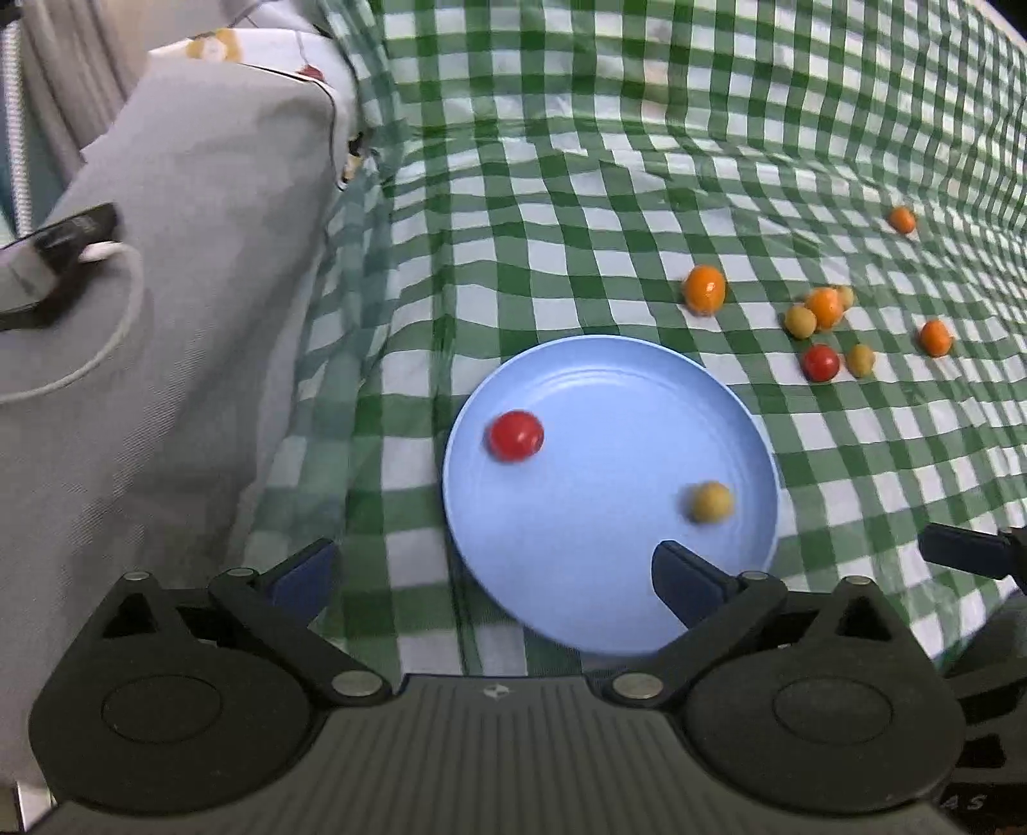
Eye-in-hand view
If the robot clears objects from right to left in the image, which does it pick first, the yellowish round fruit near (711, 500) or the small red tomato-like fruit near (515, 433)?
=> the yellowish round fruit
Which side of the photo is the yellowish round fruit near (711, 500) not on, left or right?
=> left
